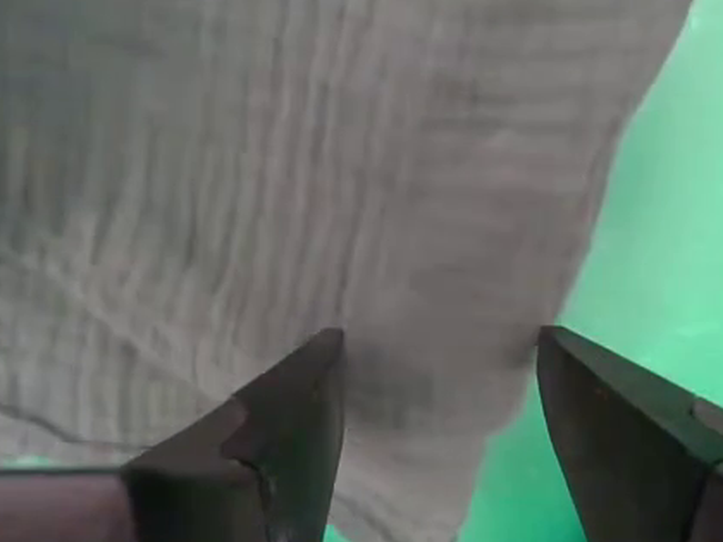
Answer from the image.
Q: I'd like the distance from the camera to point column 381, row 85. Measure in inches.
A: 4.1 inches
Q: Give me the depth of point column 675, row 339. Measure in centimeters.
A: 13.4 centimeters
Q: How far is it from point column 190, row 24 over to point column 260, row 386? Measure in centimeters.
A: 6.8 centimeters
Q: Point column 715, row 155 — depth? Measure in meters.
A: 0.116 meters
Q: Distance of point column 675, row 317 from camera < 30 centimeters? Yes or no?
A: yes
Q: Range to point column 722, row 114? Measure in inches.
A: 4.4 inches
